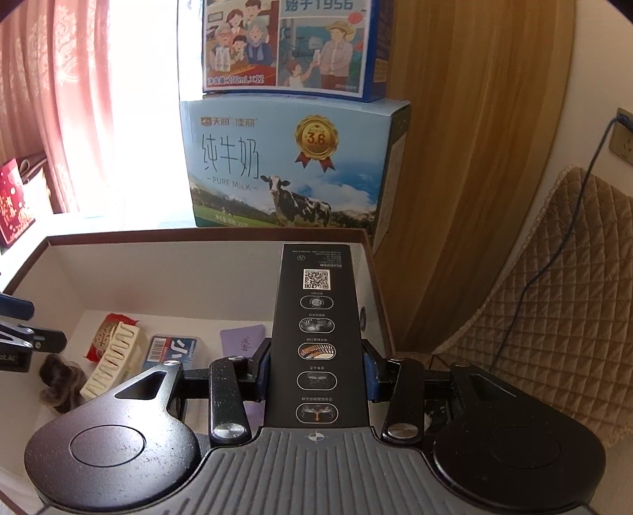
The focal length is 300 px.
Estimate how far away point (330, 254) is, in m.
0.16
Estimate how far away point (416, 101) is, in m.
0.39
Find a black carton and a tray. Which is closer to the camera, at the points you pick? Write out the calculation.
Black carton: at (317, 317), depth ≈ 13.2 cm
Tray: at (198, 238), depth ≈ 23.3 cm
Comparison: 13.2 < 23.3
Closer to the camera: black carton
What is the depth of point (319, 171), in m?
0.30
